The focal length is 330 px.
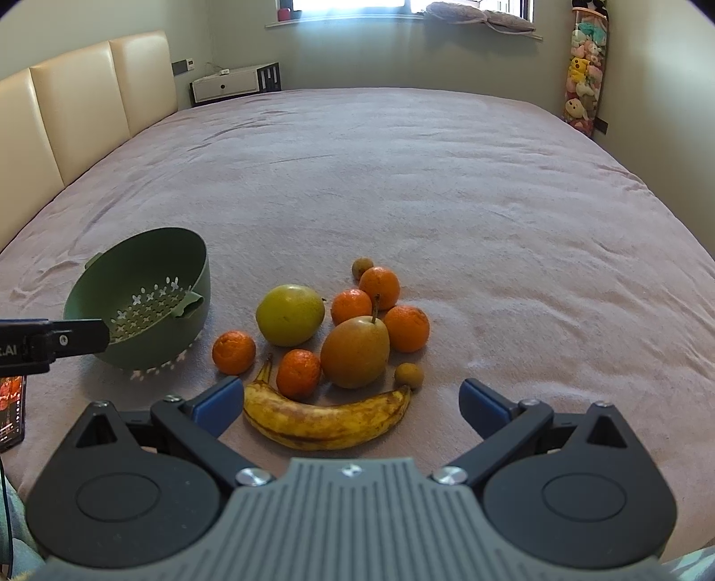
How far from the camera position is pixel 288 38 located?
170.1cm

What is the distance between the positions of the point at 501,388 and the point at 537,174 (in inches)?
22.04

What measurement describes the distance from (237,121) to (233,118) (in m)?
0.081

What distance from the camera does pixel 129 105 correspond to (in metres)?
1.072

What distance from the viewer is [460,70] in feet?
5.745

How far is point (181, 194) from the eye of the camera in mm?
631

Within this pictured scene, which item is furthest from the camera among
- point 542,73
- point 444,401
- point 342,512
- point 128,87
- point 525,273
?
point 542,73

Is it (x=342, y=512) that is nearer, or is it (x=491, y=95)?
(x=342, y=512)

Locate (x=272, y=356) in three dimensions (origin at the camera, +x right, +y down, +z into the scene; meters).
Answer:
(-0.082, 0.056, 0.331)

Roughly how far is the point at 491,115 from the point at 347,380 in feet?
3.670

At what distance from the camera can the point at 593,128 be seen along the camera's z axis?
1.681 m

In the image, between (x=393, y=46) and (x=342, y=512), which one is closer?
(x=342, y=512)

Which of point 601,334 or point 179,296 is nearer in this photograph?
point 601,334

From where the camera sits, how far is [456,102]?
1095mm

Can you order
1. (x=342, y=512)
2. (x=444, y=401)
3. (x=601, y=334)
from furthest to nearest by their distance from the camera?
(x=601, y=334)
(x=444, y=401)
(x=342, y=512)

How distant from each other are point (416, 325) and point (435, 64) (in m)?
2.188

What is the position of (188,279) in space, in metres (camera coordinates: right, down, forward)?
(-0.213, -0.028, 0.399)

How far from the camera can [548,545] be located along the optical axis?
0.036 meters

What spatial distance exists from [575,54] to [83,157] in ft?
9.114

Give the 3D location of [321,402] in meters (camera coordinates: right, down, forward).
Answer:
(-0.029, 0.092, 0.294)

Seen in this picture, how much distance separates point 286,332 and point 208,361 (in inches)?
3.82

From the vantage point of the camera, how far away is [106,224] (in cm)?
57.7

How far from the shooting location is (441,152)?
27.30 inches
